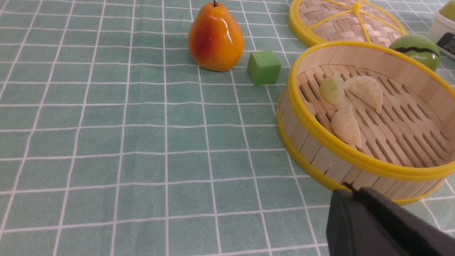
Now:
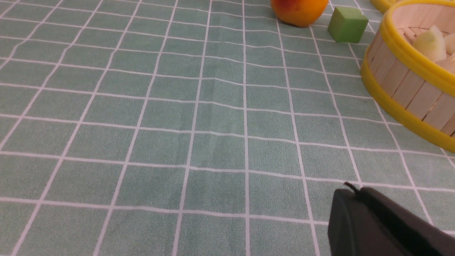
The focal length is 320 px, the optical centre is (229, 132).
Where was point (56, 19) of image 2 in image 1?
out of view
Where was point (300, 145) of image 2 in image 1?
[218, 218]
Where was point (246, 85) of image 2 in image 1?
[168, 154]
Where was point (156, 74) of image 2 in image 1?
[76, 155]
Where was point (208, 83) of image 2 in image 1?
[128, 158]
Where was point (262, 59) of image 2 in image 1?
[183, 118]
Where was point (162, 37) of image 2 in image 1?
[81, 105]
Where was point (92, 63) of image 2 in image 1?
[9, 154]
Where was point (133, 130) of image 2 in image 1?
[55, 230]
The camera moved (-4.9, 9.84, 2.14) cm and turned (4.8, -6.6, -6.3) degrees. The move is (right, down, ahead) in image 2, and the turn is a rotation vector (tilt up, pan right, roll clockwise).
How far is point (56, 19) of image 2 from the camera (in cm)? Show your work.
Match in image 1: out of view, so can't triangulate
Estimated depth ~ 38.6 cm
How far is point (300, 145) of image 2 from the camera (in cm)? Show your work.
Match in image 1: (218, 218)
Lens distortion: small
Corrected for the turn = (218, 218) rotated by (-4.8, 6.6, 6.3) degrees = (244, 248)
Shift in y = 248 - 145 = 103 px
Pixels from centre = 248 - 132 = 116 px
Depth = (focal length * move down - pixels from centre * move ahead) / shift = (320 * 9.84 - 116 * 2.14) / 103 = (3148.8 - 248.24) / 103 = 2900.56 / 103 = 28.2 cm
